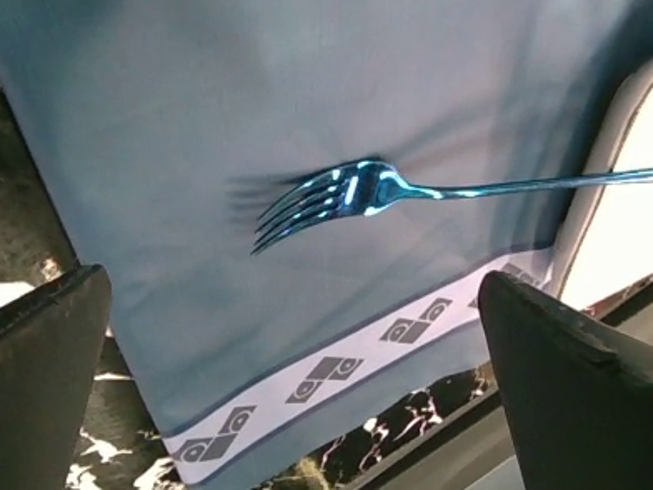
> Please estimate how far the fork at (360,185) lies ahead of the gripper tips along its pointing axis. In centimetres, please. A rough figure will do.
7 centimetres
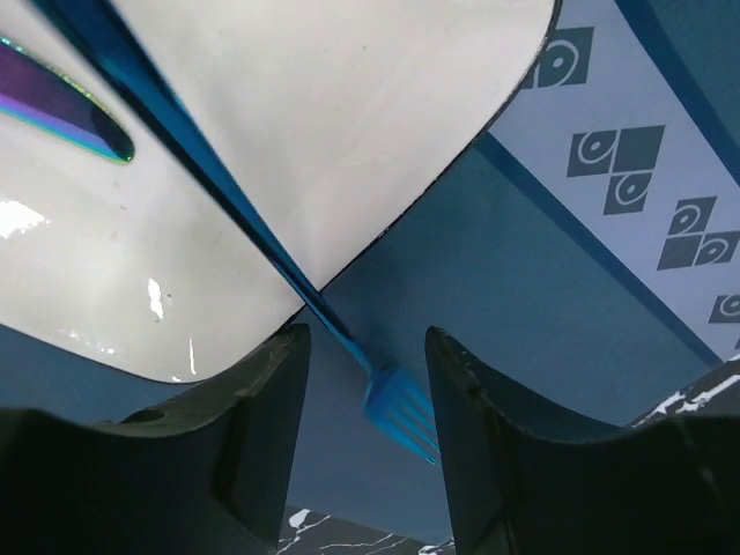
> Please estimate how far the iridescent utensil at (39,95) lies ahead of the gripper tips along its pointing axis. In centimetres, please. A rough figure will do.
2 centimetres
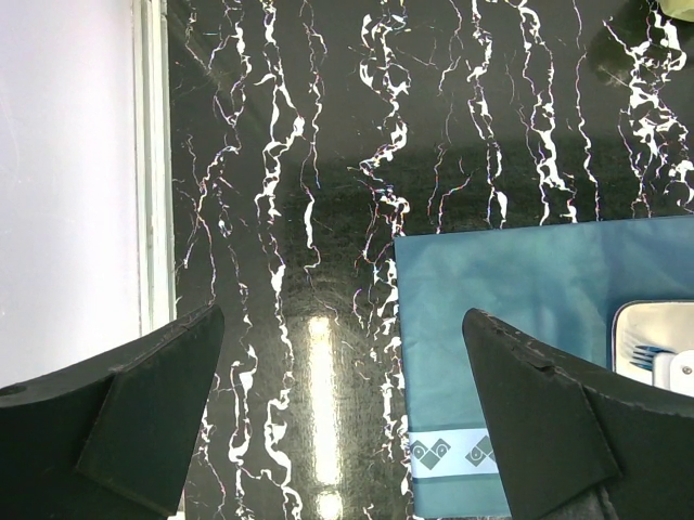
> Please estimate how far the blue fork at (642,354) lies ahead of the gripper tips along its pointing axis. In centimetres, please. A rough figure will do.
11 centimetres
